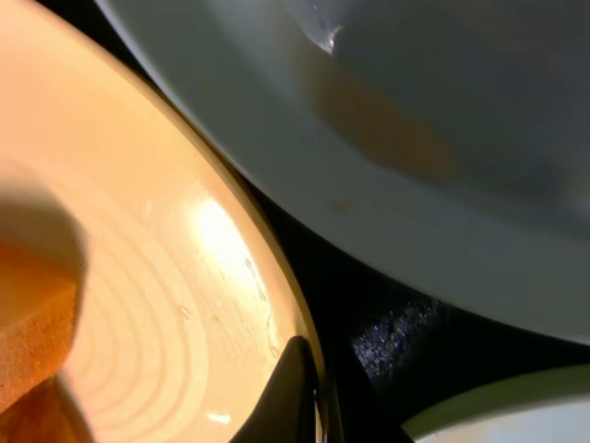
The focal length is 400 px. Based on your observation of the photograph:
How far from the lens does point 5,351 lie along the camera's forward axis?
3.53 inches

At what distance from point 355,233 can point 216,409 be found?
0.072 metres

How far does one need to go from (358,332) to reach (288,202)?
4.6 cm

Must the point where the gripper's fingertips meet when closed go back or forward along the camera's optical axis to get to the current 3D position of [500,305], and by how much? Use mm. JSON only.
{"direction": "back", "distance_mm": 25}

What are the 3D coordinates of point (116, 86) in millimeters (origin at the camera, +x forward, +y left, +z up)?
(78, 35, 26)

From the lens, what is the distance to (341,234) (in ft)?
0.230

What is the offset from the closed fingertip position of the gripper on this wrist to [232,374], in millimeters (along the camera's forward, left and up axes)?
(9, 19, -5)

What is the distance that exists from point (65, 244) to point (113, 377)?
0.042m

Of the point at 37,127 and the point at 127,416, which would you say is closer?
the point at 37,127

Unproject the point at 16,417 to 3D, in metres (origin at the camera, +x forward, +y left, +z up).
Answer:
(0.120, 0.083, -0.058)

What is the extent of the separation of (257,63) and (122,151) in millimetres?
36

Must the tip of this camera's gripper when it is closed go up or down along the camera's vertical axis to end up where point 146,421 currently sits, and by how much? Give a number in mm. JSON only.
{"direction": "down", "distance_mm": 25}

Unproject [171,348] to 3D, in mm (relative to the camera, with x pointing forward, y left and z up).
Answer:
(105, 32, -33)

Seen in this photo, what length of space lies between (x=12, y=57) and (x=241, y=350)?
0.262 ft

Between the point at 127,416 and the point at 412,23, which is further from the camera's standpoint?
the point at 127,416

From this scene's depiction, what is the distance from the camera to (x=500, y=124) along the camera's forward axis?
0.072 m

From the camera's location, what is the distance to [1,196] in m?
0.097

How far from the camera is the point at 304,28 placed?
0.071 metres

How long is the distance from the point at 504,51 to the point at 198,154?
0.059 m

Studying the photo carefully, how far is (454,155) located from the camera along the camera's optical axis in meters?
0.075

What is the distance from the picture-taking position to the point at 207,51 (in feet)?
0.217

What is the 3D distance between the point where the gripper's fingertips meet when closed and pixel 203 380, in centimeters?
3.1

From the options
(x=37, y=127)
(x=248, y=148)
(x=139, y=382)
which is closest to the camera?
(x=248, y=148)

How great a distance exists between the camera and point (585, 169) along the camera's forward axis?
7.2 centimetres

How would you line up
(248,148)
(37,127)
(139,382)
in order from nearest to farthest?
(248,148) → (37,127) → (139,382)

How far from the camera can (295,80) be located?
0.231ft
